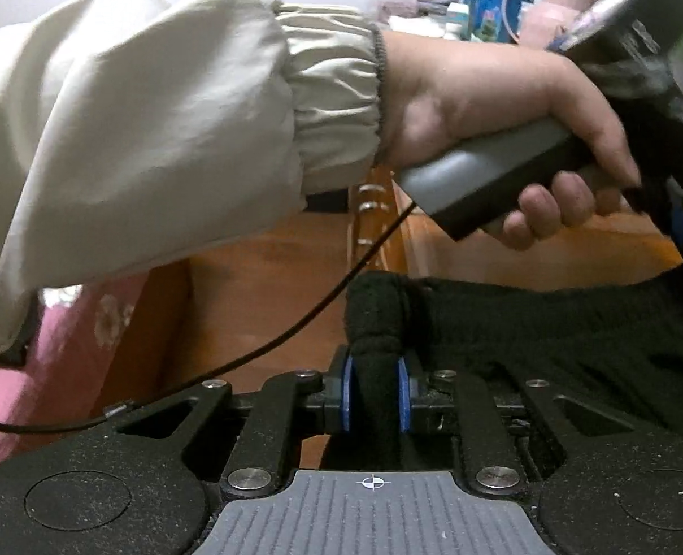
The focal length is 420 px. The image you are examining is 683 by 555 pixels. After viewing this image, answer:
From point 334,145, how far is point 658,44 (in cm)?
15.7

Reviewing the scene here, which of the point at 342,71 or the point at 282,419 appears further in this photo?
the point at 342,71

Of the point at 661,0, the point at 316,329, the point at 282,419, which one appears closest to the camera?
the point at 282,419

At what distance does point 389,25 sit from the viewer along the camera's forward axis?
1.074 metres

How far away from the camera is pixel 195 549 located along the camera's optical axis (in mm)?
41

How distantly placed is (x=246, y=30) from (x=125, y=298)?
2.700 ft

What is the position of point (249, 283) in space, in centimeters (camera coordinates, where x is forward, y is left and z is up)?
(137.0, 30.4, -2.3)

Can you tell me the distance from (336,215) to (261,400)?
1640 millimetres

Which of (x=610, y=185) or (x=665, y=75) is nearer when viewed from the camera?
(x=665, y=75)

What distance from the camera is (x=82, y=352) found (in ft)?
2.114

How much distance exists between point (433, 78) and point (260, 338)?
1097mm

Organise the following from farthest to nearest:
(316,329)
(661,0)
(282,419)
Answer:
(316,329) → (661,0) → (282,419)

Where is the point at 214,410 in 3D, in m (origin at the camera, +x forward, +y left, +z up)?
(0.081, 0.026, -0.027)

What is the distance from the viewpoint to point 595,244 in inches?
11.40

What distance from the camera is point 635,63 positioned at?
13.3cm

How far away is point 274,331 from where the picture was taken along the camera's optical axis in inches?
48.04

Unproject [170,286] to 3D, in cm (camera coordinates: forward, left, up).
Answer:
(110.3, 47.8, -3.0)

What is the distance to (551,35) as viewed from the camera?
0.507 meters

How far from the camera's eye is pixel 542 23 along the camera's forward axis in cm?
52.9

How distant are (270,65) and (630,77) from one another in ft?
0.497

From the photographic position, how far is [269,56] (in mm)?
137

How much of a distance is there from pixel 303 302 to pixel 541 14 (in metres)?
1.036

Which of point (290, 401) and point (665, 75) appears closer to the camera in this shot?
point (290, 401)
